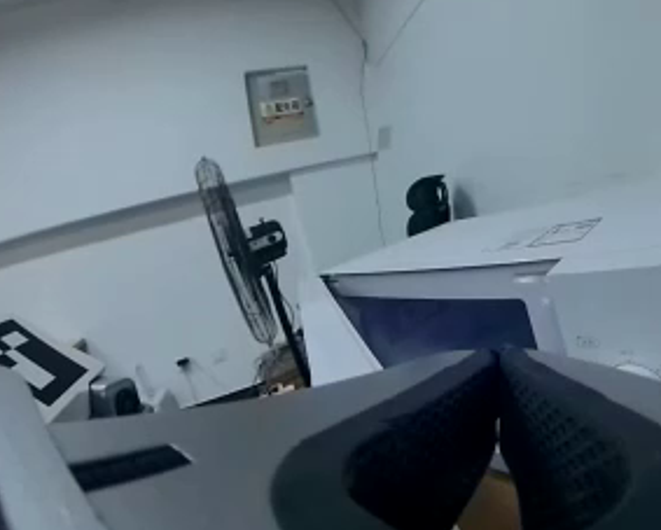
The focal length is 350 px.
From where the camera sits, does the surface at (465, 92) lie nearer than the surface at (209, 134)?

Yes

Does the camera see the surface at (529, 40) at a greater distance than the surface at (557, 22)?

Yes

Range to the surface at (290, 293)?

About 2.98 meters.

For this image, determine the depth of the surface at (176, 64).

2.59 meters, roughly.

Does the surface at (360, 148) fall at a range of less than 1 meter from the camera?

No

